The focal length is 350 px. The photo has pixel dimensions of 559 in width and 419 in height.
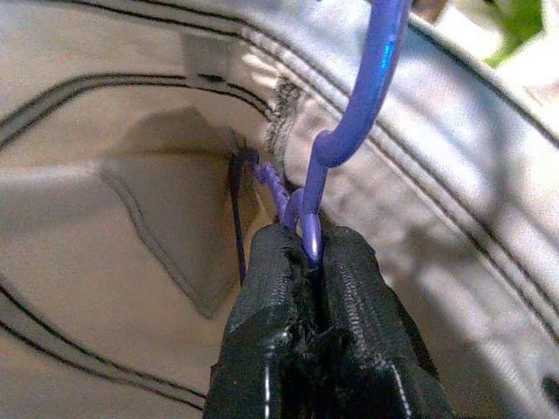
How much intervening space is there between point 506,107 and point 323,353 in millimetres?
71

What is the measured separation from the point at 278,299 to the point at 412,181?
0.166 feet

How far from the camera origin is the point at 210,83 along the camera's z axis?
0.463ft

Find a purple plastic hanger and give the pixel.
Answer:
[367,78]

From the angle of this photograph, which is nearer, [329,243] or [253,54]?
[329,243]

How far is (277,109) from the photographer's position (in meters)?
0.119

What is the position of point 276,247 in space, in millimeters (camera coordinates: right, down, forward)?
(-1, 9, 78)

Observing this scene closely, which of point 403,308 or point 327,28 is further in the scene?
point 327,28

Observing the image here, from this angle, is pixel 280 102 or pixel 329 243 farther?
pixel 280 102

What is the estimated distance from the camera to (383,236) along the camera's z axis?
0.110 meters

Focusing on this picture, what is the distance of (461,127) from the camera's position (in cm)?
8.7

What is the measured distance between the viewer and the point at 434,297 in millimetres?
103

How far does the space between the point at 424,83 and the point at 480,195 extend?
31mm

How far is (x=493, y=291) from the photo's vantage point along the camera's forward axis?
0.286ft

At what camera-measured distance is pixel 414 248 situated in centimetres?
10.3

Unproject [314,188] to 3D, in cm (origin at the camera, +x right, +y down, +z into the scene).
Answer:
(0.8, -0.5, 8.4)

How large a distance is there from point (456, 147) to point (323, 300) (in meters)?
0.051

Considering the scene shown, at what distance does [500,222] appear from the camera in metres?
0.082
